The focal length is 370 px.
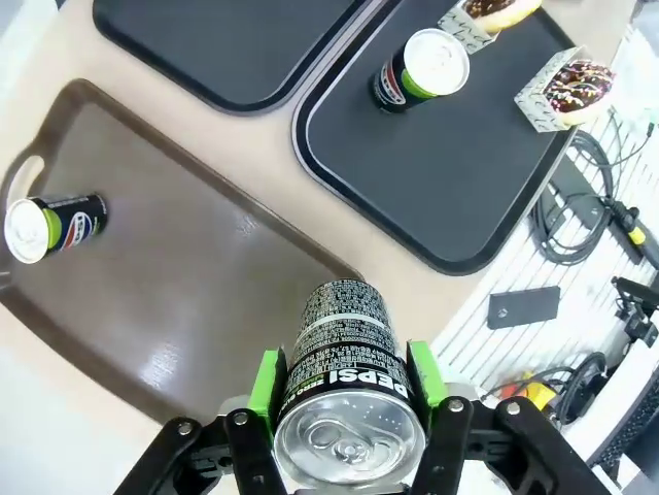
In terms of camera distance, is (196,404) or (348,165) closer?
(348,165)

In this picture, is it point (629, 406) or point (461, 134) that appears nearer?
point (461, 134)

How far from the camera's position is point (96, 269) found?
1.162 feet

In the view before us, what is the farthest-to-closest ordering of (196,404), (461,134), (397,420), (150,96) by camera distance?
1. (196,404)
2. (461,134)
3. (150,96)
4. (397,420)

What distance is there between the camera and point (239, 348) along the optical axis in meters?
0.393

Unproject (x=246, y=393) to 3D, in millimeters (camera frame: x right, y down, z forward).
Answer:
(-97, 164, 408)

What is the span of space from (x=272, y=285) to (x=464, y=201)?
0.224 m

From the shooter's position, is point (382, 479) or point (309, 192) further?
point (309, 192)

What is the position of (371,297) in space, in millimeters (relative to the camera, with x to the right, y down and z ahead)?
(19, 20, 167)

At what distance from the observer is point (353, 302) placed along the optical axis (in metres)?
0.159

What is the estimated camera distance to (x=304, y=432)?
102 millimetres

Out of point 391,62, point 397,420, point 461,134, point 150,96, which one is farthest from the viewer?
point 461,134

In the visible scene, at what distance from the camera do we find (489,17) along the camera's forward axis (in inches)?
11.03

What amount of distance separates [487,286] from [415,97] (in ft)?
1.336

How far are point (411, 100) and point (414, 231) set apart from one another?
14.8 cm

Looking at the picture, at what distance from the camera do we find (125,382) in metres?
0.383

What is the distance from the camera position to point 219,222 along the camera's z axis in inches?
14.18

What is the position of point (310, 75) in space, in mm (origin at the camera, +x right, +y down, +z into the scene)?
(-18, -172, 336)

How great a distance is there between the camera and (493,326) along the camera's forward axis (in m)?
0.585

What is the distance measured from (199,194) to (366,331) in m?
0.273

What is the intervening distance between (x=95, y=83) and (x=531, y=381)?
2.614 feet

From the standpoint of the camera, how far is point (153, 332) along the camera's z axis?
0.379 meters

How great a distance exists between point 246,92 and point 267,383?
29.8cm
